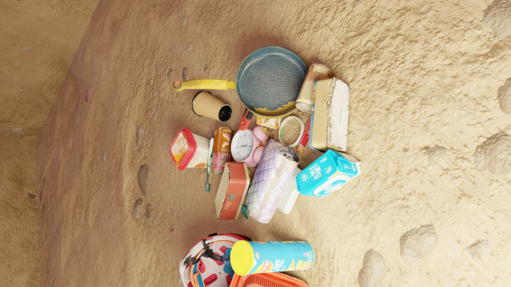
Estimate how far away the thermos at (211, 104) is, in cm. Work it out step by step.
Edges: (191, 101), (231, 111)
Physical span across the line of sight ~ 13.9 cm
Span in pixels = sqrt((231 - 191)**2 + (111 - 101)**2) = 41 px
Focal length ~ 370 px
Depth = focal length * physical span / span in pixels = 370 * 13.9 / 41 = 125.4 cm
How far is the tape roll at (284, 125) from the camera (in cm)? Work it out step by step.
Edges: (297, 116), (284, 144)
Physical span across the line of sight ~ 8.2 cm
Span in pixels = sqrt((297 - 284)**2 + (144 - 116)**2) = 31 px
Depth = focal length * physical span / span in pixels = 370 * 8.2 / 31 = 97.9 cm
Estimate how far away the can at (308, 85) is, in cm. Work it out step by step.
Edges: (323, 64), (300, 110)
Physical span across the line of sight ~ 12.8 cm
Span in pixels = sqrt((323 - 300)**2 + (110 - 64)**2) = 51 px
Depth = focal length * physical span / span in pixels = 370 * 12.8 / 51 = 92.9 cm
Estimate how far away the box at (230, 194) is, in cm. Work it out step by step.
Edges: (240, 163), (223, 219)
Physical span across the line of sight ~ 16.9 cm
Span in pixels = sqrt((240 - 223)**2 + (219 - 163)**2) = 59 px
Depth = focal length * physical span / span in pixels = 370 * 16.9 / 59 = 106.0 cm
